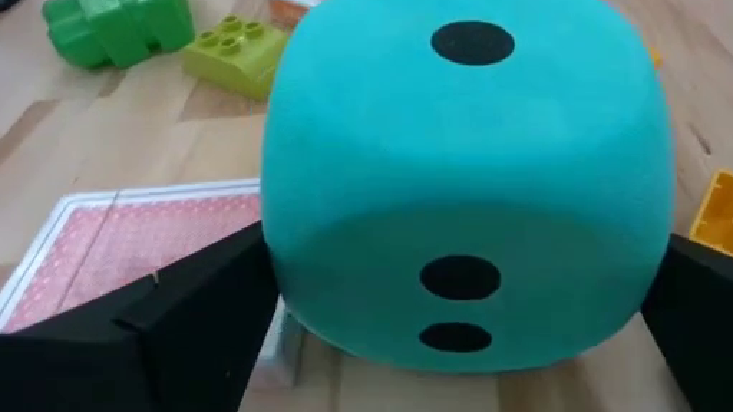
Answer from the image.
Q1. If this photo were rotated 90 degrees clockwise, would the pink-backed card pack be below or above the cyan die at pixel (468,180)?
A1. above

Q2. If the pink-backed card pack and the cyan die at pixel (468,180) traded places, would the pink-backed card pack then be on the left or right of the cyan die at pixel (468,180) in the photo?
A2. right

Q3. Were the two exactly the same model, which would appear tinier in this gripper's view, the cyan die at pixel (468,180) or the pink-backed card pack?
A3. the pink-backed card pack

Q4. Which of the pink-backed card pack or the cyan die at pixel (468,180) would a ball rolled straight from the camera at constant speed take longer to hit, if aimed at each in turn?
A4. the pink-backed card pack

